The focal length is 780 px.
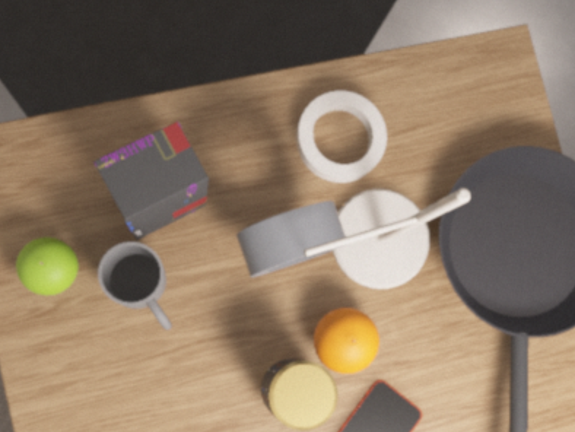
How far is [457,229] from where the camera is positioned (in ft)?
3.212

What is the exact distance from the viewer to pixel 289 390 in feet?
2.683

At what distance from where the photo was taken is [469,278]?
3.186 feet

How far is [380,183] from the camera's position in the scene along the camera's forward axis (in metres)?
0.980

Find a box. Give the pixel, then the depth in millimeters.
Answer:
[155, 180], 776 millimeters

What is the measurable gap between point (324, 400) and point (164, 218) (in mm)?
268

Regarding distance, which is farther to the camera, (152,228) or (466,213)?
(466,213)

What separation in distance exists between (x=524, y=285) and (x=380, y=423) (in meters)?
0.257

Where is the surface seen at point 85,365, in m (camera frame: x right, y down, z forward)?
(-0.233, 0.172, 0.903)

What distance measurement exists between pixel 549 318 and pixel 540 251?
8.8 cm

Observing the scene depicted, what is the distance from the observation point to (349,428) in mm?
920

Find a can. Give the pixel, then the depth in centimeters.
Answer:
(299,393), 81.9 centimeters

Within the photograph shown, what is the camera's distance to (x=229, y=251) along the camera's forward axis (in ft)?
3.095

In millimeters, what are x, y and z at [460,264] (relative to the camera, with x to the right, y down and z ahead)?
(219, 62, 972)

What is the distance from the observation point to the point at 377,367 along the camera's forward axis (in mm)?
944

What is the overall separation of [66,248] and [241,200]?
0.695ft

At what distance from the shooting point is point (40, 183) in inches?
36.57

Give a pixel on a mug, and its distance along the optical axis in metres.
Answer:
(134, 278), 0.921 metres
